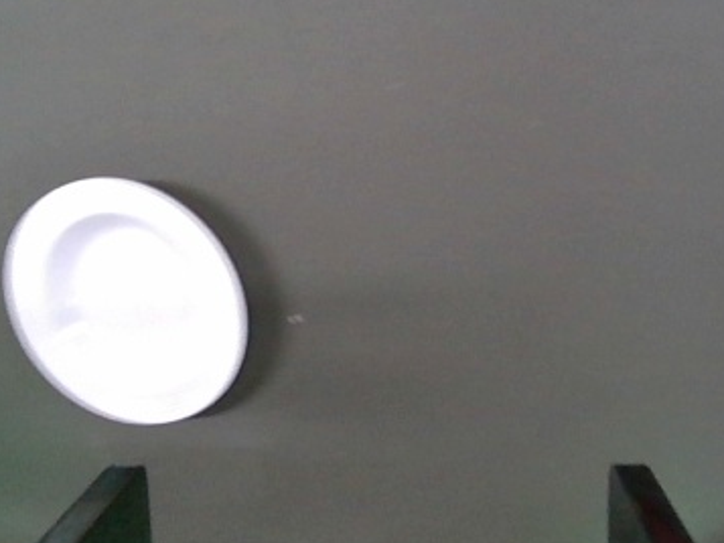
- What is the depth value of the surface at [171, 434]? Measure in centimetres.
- approx. 75.4 cm
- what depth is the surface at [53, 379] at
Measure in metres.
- approx. 0.773 m
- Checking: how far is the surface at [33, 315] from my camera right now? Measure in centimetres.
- approx. 71.3 cm
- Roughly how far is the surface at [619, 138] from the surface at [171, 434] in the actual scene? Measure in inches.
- approx. 19.0 in
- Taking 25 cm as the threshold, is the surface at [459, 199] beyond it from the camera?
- yep
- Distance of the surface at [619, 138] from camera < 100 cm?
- yep
